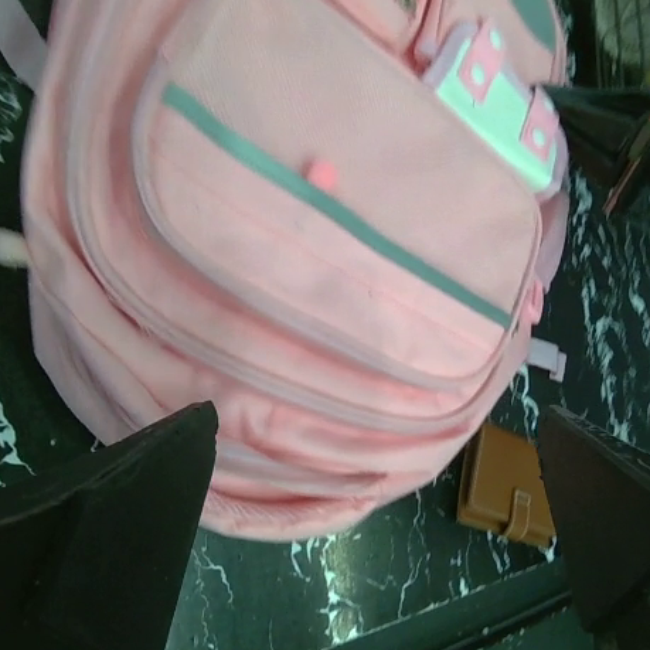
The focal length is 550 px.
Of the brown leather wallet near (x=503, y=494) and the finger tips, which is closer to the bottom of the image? The brown leather wallet near (x=503, y=494) is closer to the bottom edge than the finger tips.
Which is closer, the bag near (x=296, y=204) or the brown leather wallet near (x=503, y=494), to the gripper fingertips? The bag is closer.
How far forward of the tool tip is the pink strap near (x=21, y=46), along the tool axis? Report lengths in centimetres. Close to 21.8 cm.
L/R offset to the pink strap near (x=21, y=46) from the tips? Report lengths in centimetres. About 18.6 cm to the left.
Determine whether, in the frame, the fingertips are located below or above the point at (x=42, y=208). In the frame, the fingertips are below the point at (x=42, y=208).
